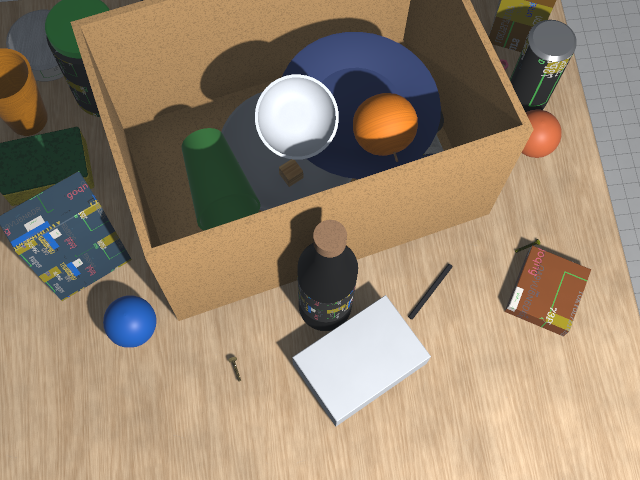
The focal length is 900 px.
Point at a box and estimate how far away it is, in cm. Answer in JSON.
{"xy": [65, 236], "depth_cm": 88.2}
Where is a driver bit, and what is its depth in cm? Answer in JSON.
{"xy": [430, 291], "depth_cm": 101.5}
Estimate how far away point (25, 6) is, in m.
1.14
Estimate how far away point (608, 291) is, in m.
1.02
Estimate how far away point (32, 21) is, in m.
1.09
